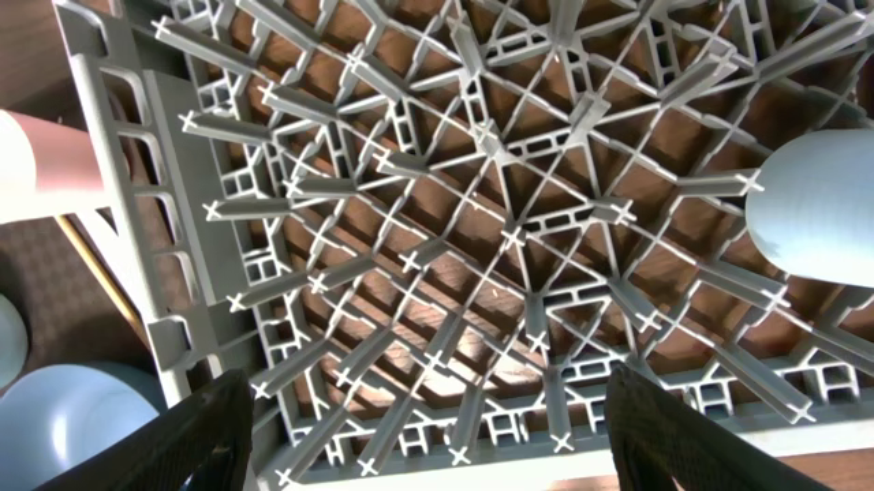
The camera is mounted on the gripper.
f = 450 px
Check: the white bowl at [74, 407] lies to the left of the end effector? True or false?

True

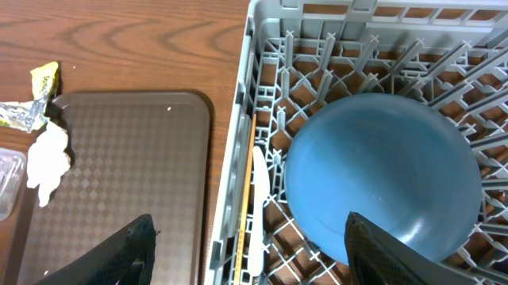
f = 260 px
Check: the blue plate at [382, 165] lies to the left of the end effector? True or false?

False

